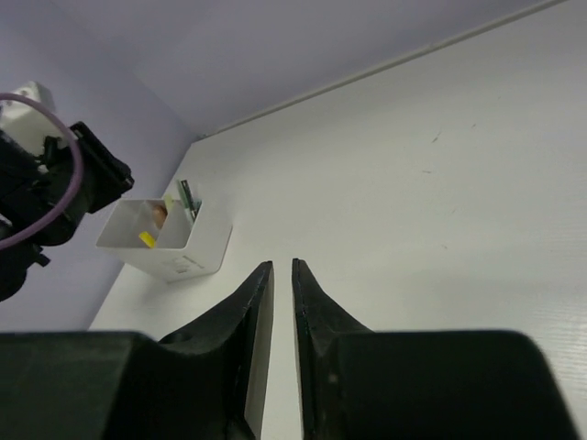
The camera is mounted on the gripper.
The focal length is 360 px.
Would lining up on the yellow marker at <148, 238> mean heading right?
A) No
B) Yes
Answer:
A
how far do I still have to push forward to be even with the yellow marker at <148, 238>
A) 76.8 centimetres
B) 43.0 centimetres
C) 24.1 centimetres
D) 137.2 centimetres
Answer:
C
